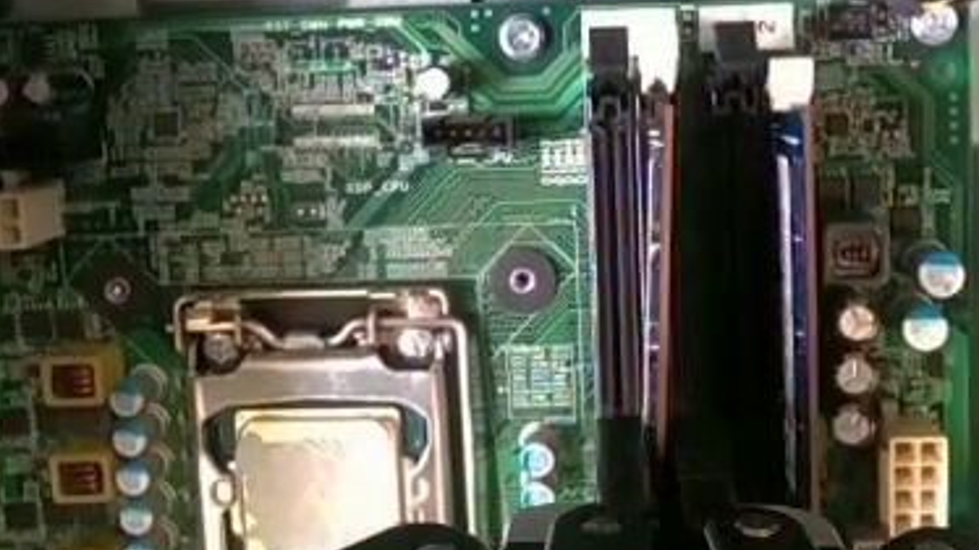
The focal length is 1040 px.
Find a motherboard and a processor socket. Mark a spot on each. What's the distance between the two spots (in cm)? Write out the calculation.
Motherboard: pixel (142, 310), depth ≈ 19.0 cm
Processor socket: pixel (328, 394), depth ≈ 18.5 cm
Offset in the image plane ≈ 3.8 cm
Depth offset = 19.0 - 18.5 = 0.5 cm
Distance = √(offset in the image plane² + depth offset²) = √(3.8² + 0.5²) = 3.8 cm
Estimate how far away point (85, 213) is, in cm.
18.9
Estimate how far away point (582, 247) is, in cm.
18.6
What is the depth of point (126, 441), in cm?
18.4
